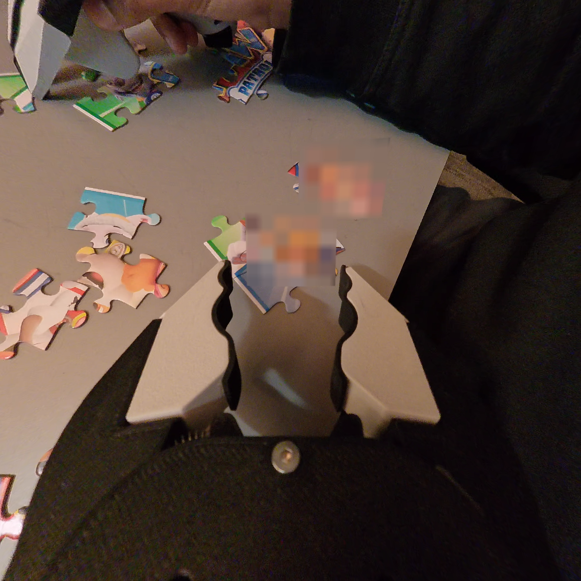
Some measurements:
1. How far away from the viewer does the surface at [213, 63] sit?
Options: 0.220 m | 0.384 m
0.220 m
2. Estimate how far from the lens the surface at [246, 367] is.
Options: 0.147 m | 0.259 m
0.147 m
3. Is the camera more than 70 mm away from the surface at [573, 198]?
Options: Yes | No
Yes
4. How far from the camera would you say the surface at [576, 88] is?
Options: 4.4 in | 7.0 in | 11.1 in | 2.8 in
7.0 in
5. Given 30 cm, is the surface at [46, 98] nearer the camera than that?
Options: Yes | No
Yes
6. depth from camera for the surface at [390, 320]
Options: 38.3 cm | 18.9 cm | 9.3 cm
9.3 cm
